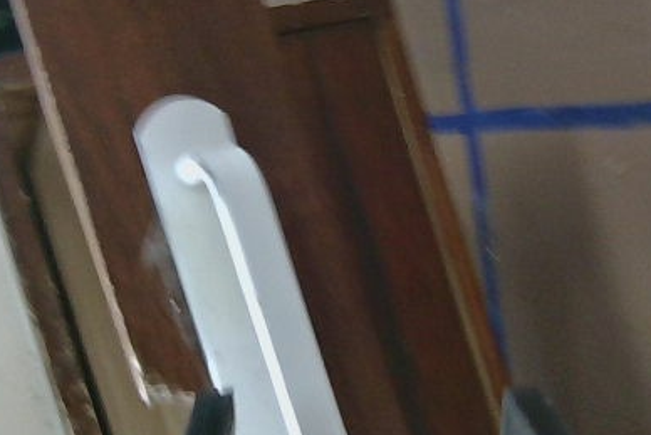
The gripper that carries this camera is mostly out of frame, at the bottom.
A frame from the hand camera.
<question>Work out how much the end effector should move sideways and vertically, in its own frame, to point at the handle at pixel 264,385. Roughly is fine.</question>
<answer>0.03 m to the left, 0.02 m down</answer>
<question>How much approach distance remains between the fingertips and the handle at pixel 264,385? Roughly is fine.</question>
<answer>0.07 m</answer>
